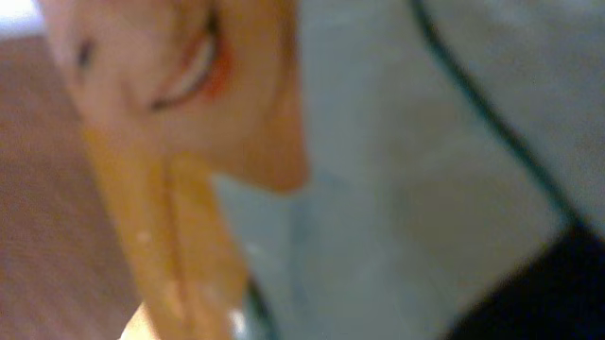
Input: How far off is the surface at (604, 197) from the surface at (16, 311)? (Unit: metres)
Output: ~0.501 m
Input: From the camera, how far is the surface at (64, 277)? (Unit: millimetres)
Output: ~287 mm
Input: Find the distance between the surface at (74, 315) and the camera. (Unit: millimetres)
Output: ~284 mm
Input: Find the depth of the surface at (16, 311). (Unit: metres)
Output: ~0.297 m
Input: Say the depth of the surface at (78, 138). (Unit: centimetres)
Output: ~28.7 cm
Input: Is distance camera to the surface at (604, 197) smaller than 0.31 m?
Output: Yes
